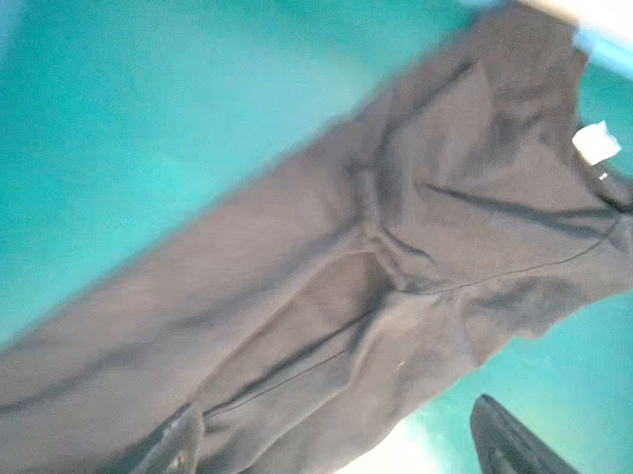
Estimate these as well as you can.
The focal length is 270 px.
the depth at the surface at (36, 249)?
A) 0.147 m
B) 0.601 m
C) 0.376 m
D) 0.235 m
D

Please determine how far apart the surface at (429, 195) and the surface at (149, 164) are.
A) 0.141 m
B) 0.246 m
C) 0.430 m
B

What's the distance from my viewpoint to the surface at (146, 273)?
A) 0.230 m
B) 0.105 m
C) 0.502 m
A

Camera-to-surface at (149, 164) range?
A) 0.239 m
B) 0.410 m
A

